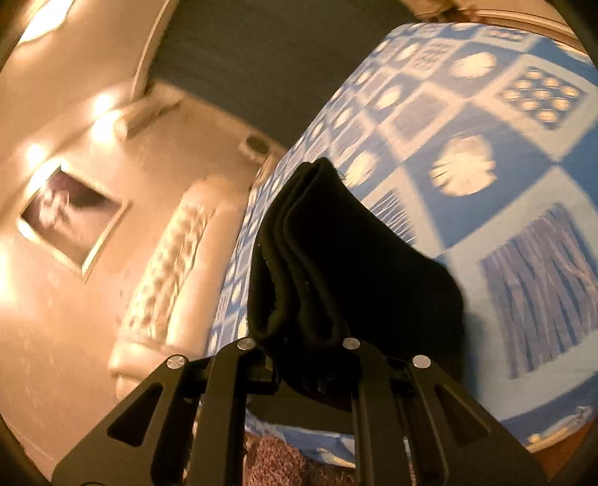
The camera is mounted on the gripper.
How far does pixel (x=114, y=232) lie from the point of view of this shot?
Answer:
approximately 1.521 m
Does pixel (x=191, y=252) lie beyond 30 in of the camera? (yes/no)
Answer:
yes
